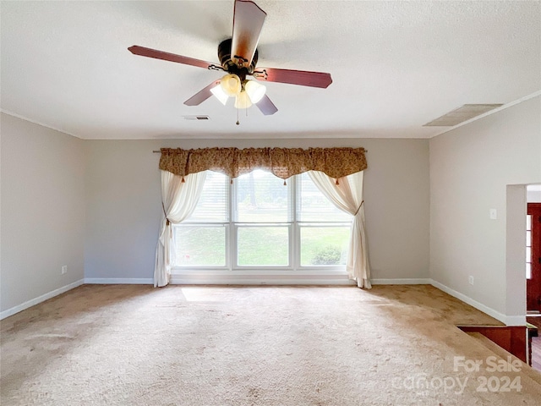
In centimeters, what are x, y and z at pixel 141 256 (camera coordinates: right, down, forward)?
(-219, 91, 408)

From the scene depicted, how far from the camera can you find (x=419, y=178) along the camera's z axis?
404 centimetres

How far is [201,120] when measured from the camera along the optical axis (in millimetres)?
3238

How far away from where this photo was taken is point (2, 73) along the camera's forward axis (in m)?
1.98

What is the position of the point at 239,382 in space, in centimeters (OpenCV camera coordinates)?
(-24, 141, 188)

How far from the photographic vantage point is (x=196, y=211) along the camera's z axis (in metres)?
4.14

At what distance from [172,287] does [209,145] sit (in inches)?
95.5

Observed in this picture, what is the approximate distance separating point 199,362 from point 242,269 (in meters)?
1.99

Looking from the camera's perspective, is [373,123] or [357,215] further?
[357,215]

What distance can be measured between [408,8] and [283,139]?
2.77 meters

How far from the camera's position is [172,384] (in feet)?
6.11

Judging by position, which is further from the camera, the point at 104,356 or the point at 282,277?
the point at 282,277

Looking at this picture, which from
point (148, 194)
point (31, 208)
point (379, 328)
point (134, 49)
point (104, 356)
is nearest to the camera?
point (134, 49)

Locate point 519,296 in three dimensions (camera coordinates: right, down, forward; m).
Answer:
(2.85, 1.07, 2.75)

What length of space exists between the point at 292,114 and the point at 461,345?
9.88 ft

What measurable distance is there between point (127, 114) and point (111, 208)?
189 cm

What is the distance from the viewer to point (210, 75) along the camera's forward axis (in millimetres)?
2021

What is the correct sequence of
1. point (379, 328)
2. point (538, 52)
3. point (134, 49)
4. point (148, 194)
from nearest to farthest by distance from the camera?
point (134, 49) → point (538, 52) → point (379, 328) → point (148, 194)

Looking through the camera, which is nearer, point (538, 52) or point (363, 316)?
point (538, 52)

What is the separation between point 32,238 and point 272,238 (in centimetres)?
333

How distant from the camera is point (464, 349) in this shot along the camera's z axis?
226 cm

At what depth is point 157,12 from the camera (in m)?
1.37

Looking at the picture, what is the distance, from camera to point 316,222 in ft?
13.4
